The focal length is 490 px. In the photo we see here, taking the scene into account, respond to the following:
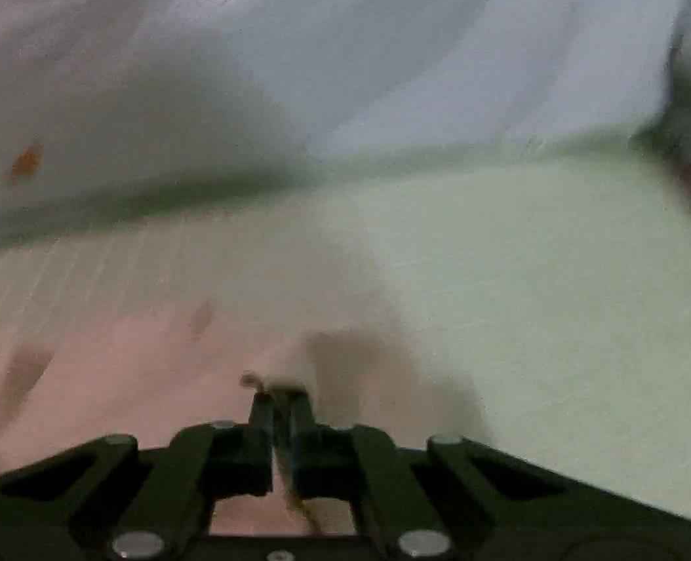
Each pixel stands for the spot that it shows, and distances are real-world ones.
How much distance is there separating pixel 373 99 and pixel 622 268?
0.857 feet

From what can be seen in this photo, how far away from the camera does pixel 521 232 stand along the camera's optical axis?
0.383 metres

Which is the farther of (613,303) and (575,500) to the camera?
(613,303)

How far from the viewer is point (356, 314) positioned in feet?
1.097

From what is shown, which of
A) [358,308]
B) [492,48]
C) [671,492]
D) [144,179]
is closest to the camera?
[671,492]

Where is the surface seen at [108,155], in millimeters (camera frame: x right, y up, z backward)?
(-229, 123, -432)

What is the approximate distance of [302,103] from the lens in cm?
42.6

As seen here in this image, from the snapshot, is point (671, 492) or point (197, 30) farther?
point (197, 30)

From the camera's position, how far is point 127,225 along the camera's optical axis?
1.544 ft

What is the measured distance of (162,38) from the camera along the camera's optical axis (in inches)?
13.87

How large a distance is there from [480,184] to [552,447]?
275 millimetres

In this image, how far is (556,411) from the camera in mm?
254

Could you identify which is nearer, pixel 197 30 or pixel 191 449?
pixel 191 449

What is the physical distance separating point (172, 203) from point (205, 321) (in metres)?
0.206

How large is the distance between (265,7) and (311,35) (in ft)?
0.154

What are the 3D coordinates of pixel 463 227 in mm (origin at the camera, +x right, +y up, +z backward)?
(97, 44, -398)

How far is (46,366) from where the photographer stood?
322mm

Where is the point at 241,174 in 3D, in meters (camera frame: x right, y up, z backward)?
(-0.103, 0.107, -0.482)

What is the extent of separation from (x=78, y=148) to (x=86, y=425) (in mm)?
283

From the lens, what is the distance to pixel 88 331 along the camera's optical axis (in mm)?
347

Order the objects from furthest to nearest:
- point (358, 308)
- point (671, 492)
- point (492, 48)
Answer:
point (492, 48)
point (358, 308)
point (671, 492)

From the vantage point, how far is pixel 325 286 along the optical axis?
1.187ft

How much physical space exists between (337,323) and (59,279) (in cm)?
27.9
